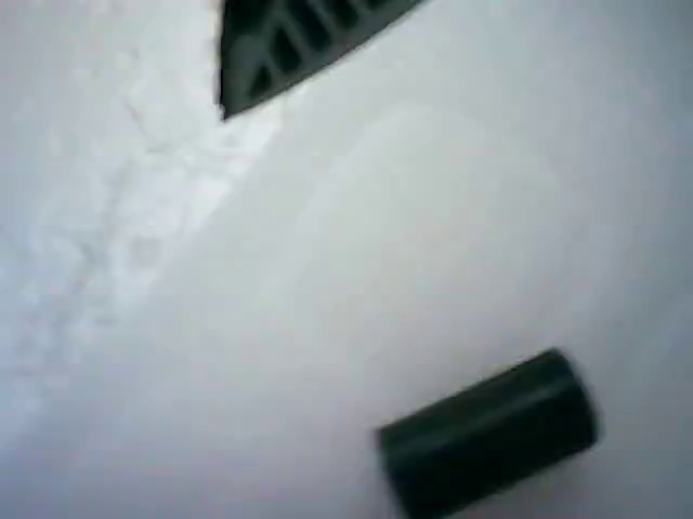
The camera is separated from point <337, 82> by 202 millimeters.
